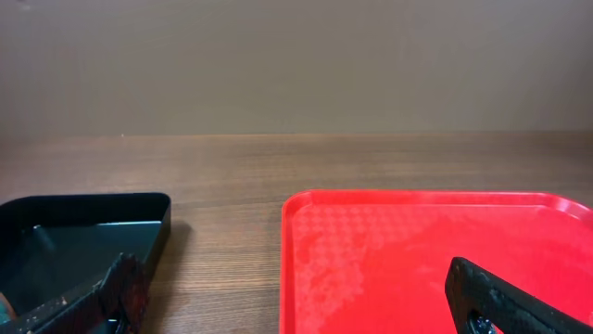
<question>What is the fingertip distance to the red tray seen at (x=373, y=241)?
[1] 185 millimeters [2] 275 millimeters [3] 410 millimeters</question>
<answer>2</answer>
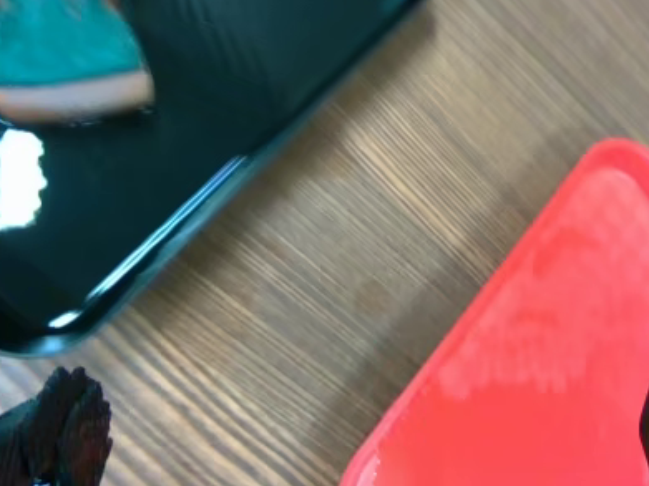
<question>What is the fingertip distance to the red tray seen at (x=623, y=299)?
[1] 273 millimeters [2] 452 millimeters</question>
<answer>1</answer>
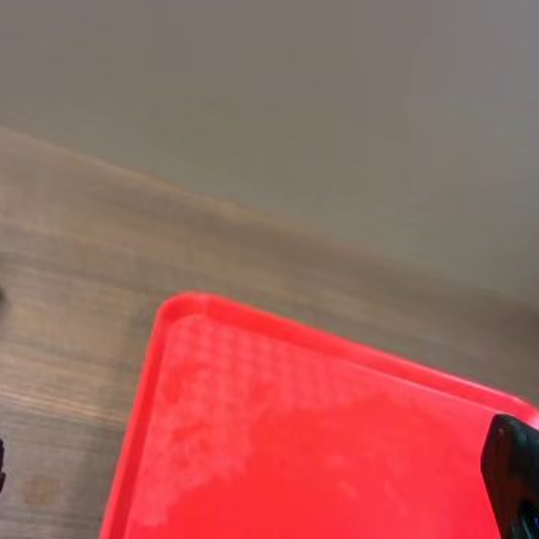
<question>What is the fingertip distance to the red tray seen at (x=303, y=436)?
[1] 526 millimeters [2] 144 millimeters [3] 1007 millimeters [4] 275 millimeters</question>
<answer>4</answer>
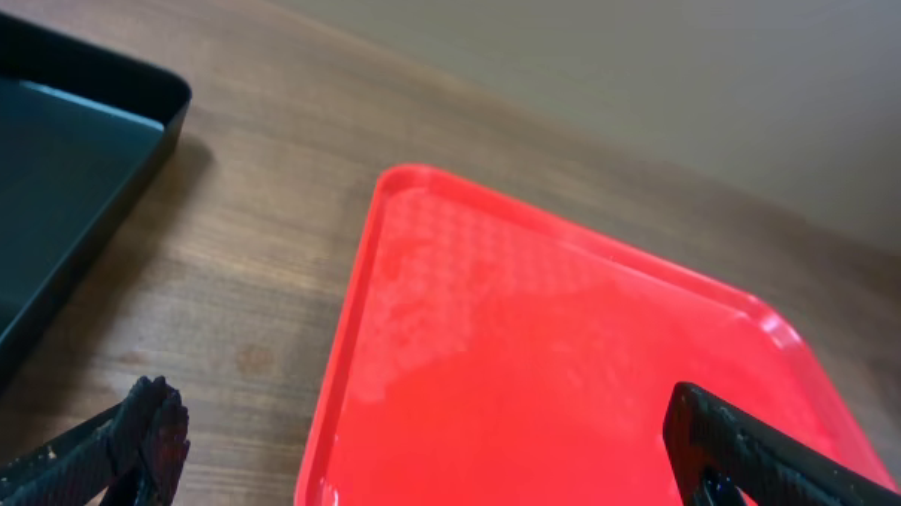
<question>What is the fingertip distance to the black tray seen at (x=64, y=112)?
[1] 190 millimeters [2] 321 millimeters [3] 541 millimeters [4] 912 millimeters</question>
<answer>2</answer>
